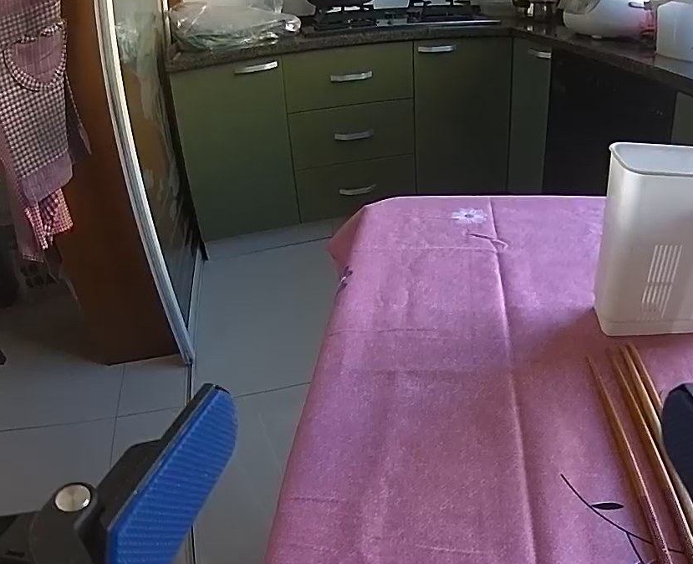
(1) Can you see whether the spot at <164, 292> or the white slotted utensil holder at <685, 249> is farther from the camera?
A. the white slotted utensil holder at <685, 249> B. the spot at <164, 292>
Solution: B.
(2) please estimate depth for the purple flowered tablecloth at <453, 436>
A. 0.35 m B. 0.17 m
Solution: A.
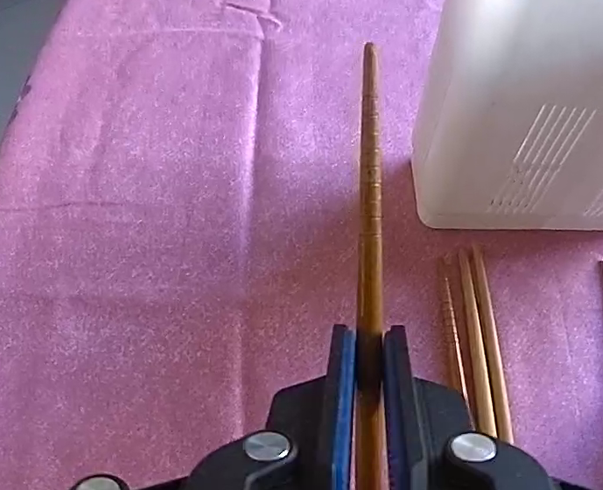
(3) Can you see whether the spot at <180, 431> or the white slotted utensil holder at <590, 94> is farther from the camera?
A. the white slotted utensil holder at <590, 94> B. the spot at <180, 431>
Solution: B.
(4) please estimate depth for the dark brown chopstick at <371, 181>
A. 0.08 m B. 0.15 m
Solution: B.
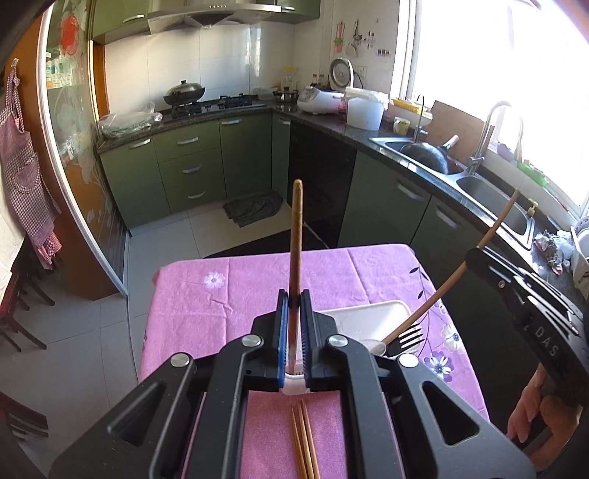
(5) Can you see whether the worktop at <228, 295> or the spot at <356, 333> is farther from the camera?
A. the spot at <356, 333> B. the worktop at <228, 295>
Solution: B.
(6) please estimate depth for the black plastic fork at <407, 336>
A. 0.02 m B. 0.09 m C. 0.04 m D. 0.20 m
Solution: D.
